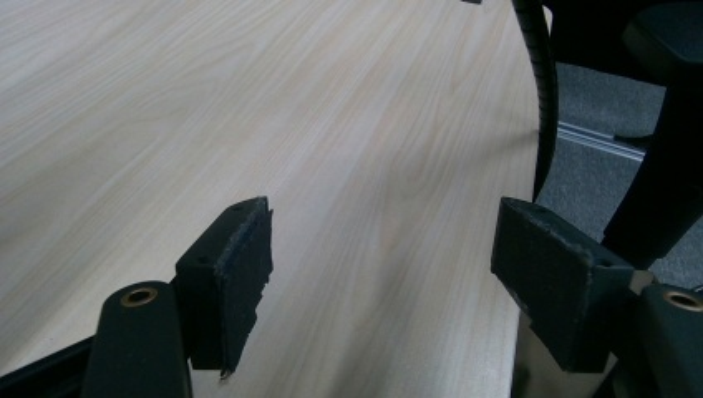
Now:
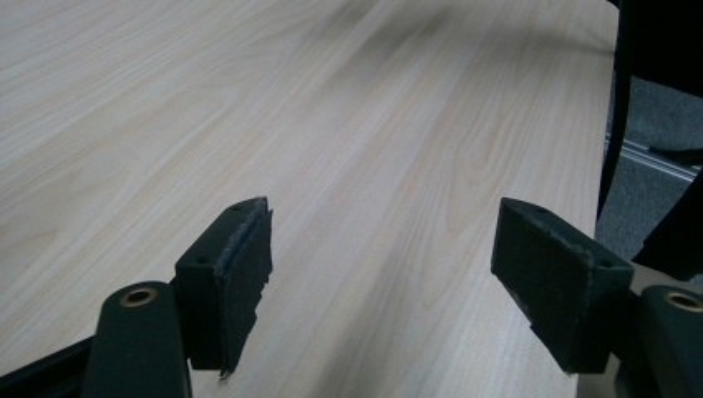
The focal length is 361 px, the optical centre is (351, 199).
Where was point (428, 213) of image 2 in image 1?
[363, 230]
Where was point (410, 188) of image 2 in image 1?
[344, 206]
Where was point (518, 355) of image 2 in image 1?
[452, 367]
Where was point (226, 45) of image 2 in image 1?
[160, 78]
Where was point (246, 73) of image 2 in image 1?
[180, 105]
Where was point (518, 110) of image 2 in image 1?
[453, 117]
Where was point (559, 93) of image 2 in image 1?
[494, 97]
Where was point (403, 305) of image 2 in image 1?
[336, 328]
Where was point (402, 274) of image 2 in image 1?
[335, 295]
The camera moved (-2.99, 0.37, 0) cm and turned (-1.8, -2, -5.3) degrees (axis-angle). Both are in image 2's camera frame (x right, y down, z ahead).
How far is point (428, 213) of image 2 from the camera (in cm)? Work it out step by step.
Same point in image 1: (363, 230)
Lens distortion: small
Without the rotation = (363, 230) rotated by (1.8, 2, 5.3) degrees = (373, 220)
Disparity in x = 373 - 428 = -55 px
Pixels from centre = 373 - 351 = 22 px
Depth = (focal length * move right - pixels from centre * move ahead) / disparity = (361 * (-2.99) - 22 * 0) / (-55) = (-1079.39 - 0) / (-55) = -1079.39 / (-55) = 19.6 cm
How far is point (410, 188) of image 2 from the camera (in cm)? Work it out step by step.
Same point in image 1: (344, 206)
Lens distortion: small
Without the rotation = (344, 206) rotated by (1.8, 2, 5.3) degrees = (356, 195)
Disparity in x = 356 - 410 = -54 px
Pixels from centre = 356 - 351 = 5 px
Depth = (focal length * move right - pixels from centre * move ahead) / disparity = (361 * (-2.99) - 5 * 0) / (-54) = (-1079.39 - 0) / (-54) = -1079.39 / (-54) = 20.0 cm
